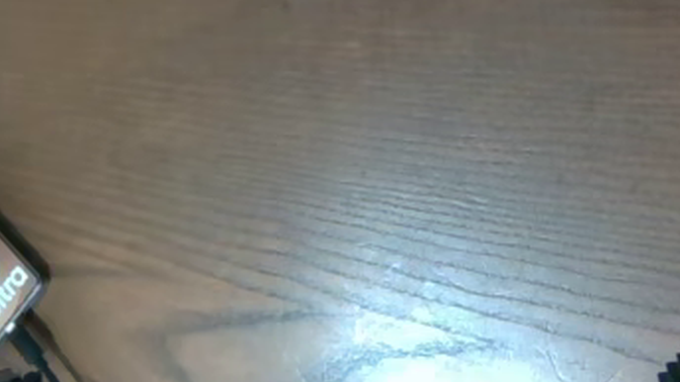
Report the depth difference of the spot at pixel (200, 286) with respect to the spot at pixel (459, 325).
=> Approximately 4.4cm.
camera to the spot at pixel (665, 284) distance pls
=> Approximately 25.8cm.
the spot at pixel (329, 179) vs the spot at pixel (625, 58), which is further away
=> The spot at pixel (329, 179).
Judging from the image, how far is the spot at pixel (459, 325) from the spot at pixel (329, 179)?
=> Approximately 8.9cm.
distance camera the spot at pixel (137, 68)
=> Approximately 32.9cm.
Report the depth value at the spot at pixel (230, 105).
=> Approximately 31.3cm.
